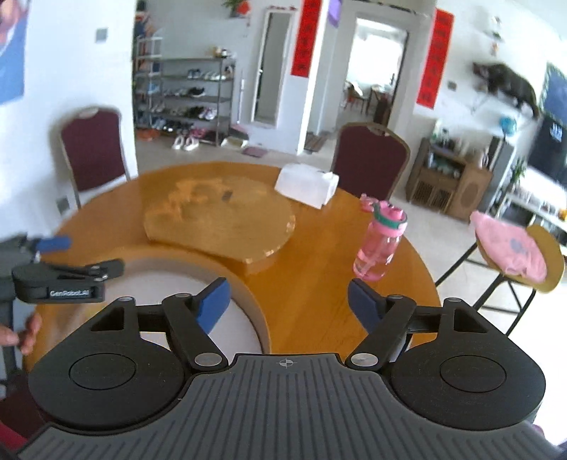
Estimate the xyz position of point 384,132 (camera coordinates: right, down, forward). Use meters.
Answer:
(0.465, -0.463, 1.189)

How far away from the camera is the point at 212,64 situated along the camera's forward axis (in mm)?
2806

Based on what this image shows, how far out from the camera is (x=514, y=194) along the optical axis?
7.954ft

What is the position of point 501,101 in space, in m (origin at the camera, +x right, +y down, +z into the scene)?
(2.463, -1.454, 2.072)

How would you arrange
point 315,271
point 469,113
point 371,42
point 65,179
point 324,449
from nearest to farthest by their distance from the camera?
1. point 324,449
2. point 315,271
3. point 65,179
4. point 469,113
5. point 371,42

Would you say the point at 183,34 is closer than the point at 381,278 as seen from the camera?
No

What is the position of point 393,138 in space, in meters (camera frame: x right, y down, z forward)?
(0.505, -0.425, 1.171)

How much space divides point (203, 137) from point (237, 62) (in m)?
1.087

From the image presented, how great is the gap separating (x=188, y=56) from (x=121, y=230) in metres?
3.409

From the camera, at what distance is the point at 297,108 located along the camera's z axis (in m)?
3.065

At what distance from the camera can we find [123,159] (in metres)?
1.298

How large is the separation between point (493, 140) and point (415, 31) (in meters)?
1.679

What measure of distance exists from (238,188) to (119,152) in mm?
1088

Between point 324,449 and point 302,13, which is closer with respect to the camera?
point 324,449

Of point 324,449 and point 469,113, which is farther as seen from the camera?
point 469,113

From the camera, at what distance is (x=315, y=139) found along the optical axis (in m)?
3.711

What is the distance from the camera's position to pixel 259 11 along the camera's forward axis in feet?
7.808

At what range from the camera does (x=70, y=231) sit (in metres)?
0.460

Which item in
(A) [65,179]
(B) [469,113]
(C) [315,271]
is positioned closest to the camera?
(C) [315,271]

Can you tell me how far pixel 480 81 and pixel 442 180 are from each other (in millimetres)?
1329

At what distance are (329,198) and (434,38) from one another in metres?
2.797

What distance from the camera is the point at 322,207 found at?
2.487 ft

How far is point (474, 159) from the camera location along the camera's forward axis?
232.2 centimetres
